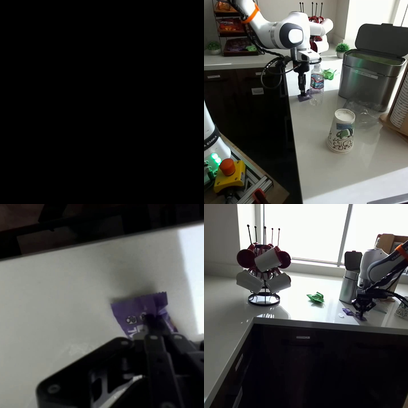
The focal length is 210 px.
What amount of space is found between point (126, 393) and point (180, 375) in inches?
1.11

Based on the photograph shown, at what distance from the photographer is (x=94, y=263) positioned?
172mm

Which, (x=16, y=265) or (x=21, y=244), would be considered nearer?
(x=16, y=265)

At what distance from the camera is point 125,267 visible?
6.65 inches

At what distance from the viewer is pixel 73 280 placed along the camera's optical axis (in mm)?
181

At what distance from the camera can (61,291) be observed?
18.8cm

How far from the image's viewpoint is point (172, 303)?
0.174m

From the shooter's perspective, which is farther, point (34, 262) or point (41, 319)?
point (41, 319)

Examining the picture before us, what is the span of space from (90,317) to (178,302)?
0.261 feet

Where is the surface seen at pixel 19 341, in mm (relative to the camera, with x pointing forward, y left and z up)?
(218, 84, -36)

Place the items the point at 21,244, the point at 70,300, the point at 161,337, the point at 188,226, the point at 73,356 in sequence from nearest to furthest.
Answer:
the point at 161,337 < the point at 188,226 < the point at 70,300 < the point at 73,356 < the point at 21,244

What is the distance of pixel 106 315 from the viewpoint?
0.189 m

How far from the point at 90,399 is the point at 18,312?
0.466ft

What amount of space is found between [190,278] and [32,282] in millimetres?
135

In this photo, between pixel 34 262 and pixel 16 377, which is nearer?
pixel 34 262

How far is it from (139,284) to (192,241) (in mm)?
51

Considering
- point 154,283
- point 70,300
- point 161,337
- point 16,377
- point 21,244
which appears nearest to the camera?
point 161,337

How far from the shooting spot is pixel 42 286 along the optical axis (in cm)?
18.9

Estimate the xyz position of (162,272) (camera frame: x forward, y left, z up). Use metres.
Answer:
(0.165, -0.049, 0.027)

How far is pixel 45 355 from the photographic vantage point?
22.0 cm

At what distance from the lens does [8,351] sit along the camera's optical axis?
0.226 metres

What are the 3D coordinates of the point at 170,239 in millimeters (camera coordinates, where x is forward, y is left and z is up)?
(154, -52, 50)

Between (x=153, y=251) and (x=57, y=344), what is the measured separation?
12.8cm
